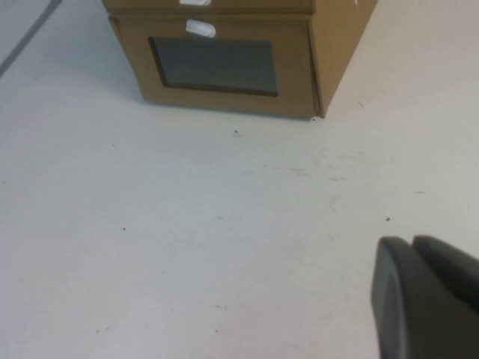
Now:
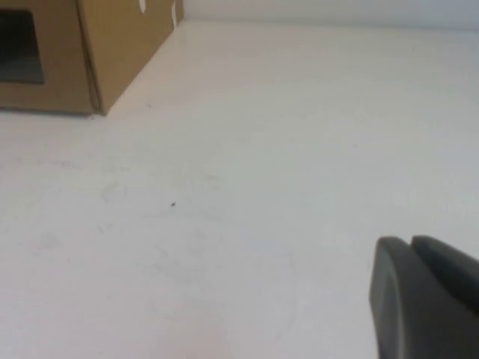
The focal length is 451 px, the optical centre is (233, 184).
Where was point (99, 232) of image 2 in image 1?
[330, 241]
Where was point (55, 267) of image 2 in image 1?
[302, 267]
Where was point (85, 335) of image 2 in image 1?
[329, 326]
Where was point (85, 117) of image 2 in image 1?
[308, 120]
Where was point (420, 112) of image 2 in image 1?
out of view
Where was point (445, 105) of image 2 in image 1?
out of view
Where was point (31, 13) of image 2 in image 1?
[270, 43]
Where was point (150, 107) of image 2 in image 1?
[363, 107]
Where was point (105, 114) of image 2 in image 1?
[324, 116]
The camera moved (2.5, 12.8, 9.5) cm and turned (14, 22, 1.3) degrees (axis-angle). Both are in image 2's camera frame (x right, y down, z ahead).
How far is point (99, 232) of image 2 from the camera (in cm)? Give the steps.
Same point in image 1: (330, 241)
Lens distortion: small
Corrected for the turn = (330, 241) rotated by (-14, -22, -1.3) degrees = (157, 359)
Parallax in y = 359 - 232 = 127 px
Pixels from centre = 359 - 184 = 175 px
Depth = (focal length * move down - pixels from centre * move ahead) / parallax = (451 * 12.8 - 175 * 9.5) / 127 = (5772.8 - 1662.5) / 127 = 4110.3 / 127 = 32.4 cm
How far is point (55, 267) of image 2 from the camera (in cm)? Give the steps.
Same point in image 1: (302, 267)
Lens distortion: small
Corrected for the turn = (302, 267) rotated by (-14, -22, -1.3) degrees = (127, 393)
Parallax in y = 393 - 267 = 126 px
Pixels from centre = 393 - 184 = 209 px
Depth = (focal length * move down - pixels from centre * move ahead) / parallax = (451 * 12.8 - 209 * 9.5) / 126 = (5772.8 - 1985.5) / 126 = 3787.3 / 126 = 30.1 cm
